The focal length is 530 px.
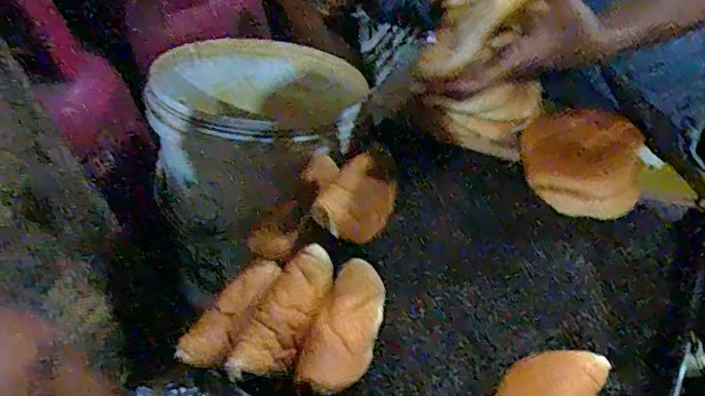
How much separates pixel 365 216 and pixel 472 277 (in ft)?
0.467

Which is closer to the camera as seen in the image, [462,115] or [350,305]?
[350,305]

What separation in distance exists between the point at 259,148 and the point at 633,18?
0.461m

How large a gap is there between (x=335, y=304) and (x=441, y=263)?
5.51 inches

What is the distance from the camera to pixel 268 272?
611mm

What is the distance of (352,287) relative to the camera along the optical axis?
0.566m

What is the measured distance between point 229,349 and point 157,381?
86mm

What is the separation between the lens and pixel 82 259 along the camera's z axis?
23.50 inches

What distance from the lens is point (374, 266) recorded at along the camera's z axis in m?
0.595

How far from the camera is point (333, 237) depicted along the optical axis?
0.618m

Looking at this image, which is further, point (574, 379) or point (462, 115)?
point (462, 115)

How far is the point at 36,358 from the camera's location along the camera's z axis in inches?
20.97

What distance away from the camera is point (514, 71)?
0.622m

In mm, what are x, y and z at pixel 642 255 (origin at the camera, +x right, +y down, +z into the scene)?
(327, 64, 592)

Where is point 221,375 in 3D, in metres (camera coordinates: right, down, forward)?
(-0.136, 0.183, 0.543)

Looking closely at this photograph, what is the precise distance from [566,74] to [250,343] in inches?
18.90

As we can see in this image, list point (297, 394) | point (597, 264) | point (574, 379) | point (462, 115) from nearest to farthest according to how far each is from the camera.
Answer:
point (574, 379) → point (297, 394) → point (597, 264) → point (462, 115)

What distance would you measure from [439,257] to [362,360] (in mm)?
154

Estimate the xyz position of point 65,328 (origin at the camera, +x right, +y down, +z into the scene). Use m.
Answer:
(-0.298, 0.136, 0.547)

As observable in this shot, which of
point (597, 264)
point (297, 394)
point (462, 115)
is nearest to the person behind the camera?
point (297, 394)

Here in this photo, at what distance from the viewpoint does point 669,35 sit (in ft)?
1.956

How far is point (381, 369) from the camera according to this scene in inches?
21.08

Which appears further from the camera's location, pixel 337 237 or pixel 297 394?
pixel 337 237
